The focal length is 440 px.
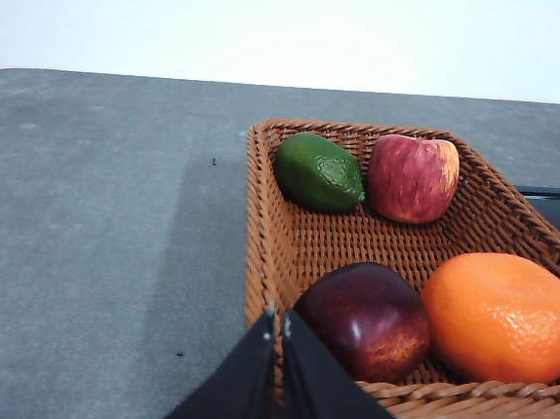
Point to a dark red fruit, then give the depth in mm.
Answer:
[368, 321], 198 mm

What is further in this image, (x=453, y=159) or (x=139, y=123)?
(x=139, y=123)

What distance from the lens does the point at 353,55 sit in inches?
27.34

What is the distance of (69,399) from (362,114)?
20.49 inches

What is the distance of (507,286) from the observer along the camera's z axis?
22.0 centimetres

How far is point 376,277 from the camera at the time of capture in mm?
219

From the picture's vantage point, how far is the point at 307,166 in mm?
354

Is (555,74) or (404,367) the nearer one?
(404,367)

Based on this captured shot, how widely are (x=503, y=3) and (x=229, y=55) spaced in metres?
0.42

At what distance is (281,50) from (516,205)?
18.59 inches

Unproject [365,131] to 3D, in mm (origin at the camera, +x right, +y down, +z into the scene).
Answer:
(79, -73, 412)

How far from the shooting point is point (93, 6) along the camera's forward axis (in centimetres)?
63.6

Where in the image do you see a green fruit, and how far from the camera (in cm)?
[319, 172], 35.0 cm

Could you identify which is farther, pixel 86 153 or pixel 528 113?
pixel 528 113

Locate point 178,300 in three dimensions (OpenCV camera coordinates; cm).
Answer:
(-6.7, 6.0, 29.3)

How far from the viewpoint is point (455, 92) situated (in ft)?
2.42

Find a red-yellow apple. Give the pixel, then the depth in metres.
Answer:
[414, 177], 0.333 metres

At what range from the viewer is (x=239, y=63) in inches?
27.19

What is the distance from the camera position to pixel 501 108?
28.12 inches

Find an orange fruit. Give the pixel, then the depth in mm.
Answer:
(503, 319), 207 mm

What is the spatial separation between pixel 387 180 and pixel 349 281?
150 mm
